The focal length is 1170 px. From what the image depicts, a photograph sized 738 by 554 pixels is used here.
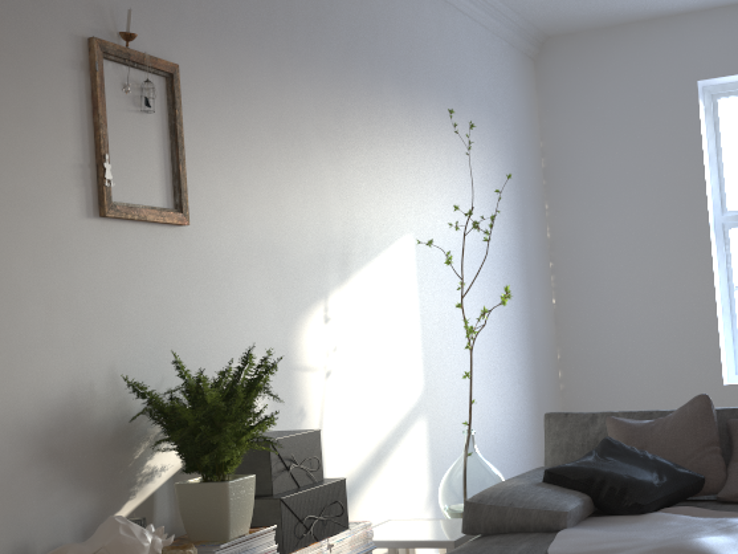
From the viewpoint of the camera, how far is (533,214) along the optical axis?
6.69 meters

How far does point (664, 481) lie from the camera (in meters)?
3.85

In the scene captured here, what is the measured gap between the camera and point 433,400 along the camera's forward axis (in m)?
5.04

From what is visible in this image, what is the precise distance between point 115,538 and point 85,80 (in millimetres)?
1187

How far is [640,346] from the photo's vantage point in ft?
22.0

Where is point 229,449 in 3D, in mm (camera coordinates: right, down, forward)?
(-357, 444, 3019)

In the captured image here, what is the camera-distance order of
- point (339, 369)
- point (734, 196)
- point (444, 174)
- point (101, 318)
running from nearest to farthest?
point (101, 318), point (339, 369), point (444, 174), point (734, 196)

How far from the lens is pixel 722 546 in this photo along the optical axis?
3.18 meters

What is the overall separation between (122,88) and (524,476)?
191 centimetres

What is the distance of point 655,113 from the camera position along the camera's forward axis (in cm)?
669

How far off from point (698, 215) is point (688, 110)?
60cm

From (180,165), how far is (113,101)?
12.1 inches

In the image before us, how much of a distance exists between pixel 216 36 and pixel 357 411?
1.48 metres

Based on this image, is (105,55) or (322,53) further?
(322,53)

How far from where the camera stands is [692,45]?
6.61 metres

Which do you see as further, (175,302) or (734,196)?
(734,196)

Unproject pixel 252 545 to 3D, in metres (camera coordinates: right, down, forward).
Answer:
(-0.31, 0.70, 3.08)

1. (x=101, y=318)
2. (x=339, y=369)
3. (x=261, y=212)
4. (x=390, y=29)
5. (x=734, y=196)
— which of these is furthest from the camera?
(x=734, y=196)

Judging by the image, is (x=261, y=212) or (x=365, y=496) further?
(x=365, y=496)

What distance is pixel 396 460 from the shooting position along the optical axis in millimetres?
4622

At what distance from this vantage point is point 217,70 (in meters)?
3.65

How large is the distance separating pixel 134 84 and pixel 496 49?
3.43 metres

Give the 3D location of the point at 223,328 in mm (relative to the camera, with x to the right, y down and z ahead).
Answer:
(-438, 154, 3540)
